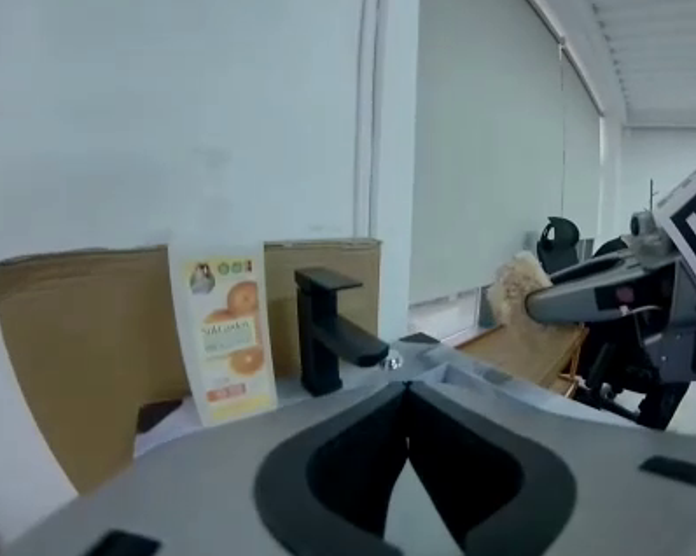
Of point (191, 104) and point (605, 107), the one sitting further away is point (605, 107).
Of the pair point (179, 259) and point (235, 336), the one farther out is point (235, 336).
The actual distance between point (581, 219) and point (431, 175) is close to 86.3 inches.
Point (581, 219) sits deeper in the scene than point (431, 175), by 41.3 inches.
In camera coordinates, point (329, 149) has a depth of 17.2 inches.
